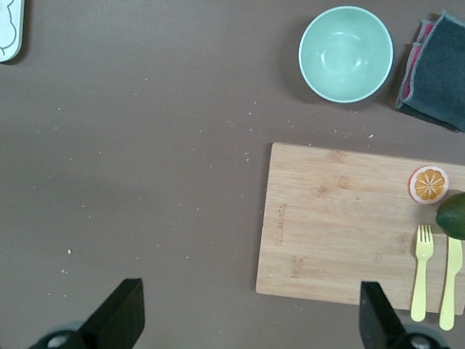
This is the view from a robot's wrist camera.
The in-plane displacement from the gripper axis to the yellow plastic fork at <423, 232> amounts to 22.6 cm right and 9.6 cm down.
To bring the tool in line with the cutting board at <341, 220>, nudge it right.
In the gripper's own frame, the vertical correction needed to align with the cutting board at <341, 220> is 8.0 cm down.
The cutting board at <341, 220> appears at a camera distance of 54.5 cm.
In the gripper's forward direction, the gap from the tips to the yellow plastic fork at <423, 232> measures 36.4 cm.
